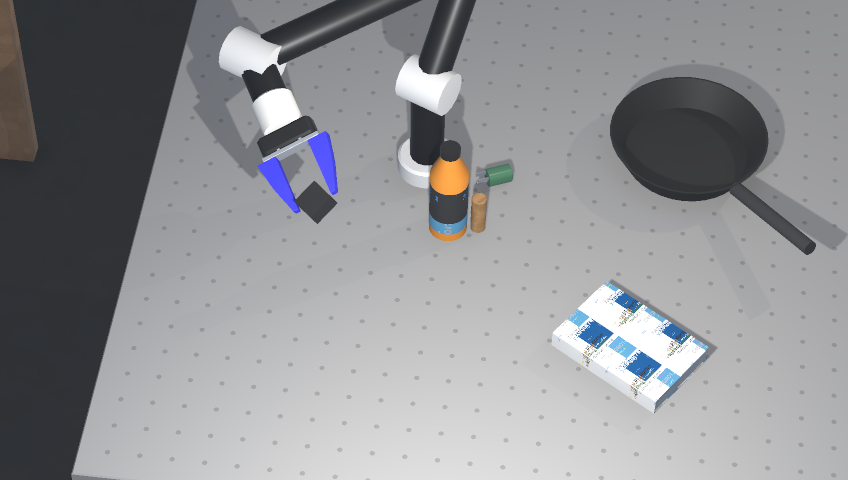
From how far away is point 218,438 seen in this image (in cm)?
310.4

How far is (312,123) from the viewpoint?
10.270 ft

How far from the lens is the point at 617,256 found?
3.321 meters

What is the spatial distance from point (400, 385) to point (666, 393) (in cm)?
37.1

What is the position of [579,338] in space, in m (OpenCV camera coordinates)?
(0.219, 0.139, 3.187)

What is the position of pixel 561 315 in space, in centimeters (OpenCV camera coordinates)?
(19.8, 10.9, 324.9)

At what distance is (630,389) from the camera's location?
314.4 cm

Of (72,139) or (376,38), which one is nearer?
(376,38)

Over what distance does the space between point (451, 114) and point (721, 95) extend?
418 mm

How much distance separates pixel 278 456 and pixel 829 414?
76.7cm

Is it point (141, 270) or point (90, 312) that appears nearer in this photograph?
point (141, 270)

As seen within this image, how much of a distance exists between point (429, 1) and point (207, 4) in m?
0.359

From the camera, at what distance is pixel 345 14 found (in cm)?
318.0

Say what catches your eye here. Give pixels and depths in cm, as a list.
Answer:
- book [630, 346]: 317.9 cm
- cylinder [478, 212]: 330.9 cm

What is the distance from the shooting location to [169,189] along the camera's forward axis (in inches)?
133.58

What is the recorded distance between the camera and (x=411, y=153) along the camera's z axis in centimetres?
338.7

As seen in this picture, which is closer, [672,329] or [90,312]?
[672,329]

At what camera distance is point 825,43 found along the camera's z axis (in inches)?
142.10
